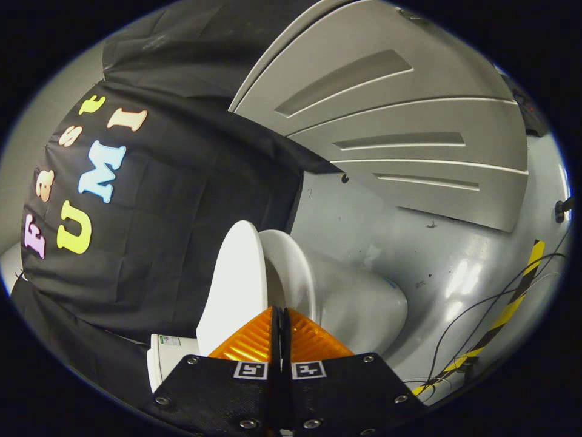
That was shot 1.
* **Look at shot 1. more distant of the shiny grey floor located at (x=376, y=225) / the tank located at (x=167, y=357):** The shiny grey floor.
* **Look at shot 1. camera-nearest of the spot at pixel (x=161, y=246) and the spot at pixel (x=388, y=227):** The spot at pixel (x=388, y=227).
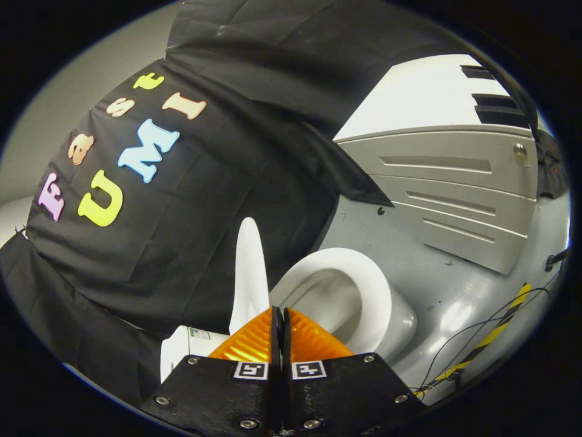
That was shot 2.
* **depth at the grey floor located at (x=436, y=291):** 0.490 m.
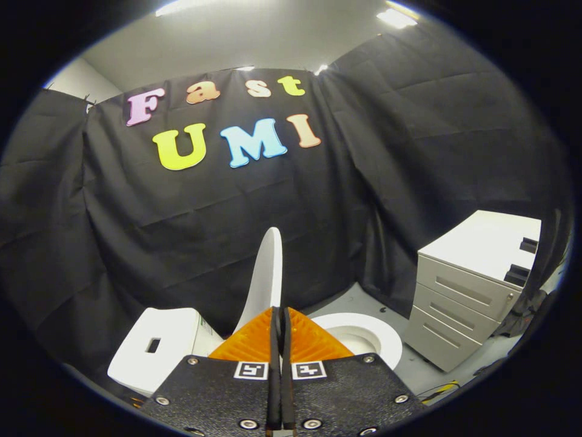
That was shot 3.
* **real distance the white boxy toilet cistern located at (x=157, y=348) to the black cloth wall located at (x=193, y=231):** 0.750 m.
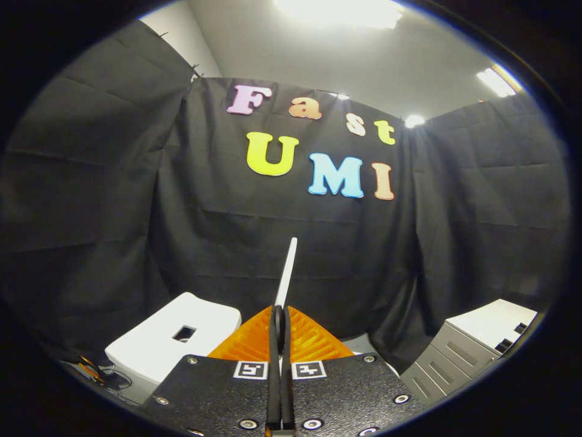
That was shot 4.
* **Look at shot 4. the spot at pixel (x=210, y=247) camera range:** 0.943 m.
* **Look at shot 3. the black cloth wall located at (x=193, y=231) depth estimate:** 0.928 m.
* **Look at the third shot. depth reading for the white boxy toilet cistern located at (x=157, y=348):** 0.250 m.
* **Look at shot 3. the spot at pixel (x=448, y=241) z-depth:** 0.503 m.
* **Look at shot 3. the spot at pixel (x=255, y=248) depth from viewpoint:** 1.048 m.
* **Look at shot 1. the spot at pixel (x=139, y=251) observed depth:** 0.791 m.
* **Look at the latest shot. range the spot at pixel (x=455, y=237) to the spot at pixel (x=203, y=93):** 1.921 m.
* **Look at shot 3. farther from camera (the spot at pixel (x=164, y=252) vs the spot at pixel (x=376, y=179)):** The spot at pixel (x=376, y=179).
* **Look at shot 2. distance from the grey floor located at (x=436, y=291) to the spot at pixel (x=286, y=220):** 0.850 m.
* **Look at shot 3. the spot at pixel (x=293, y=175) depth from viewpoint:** 1.176 m.
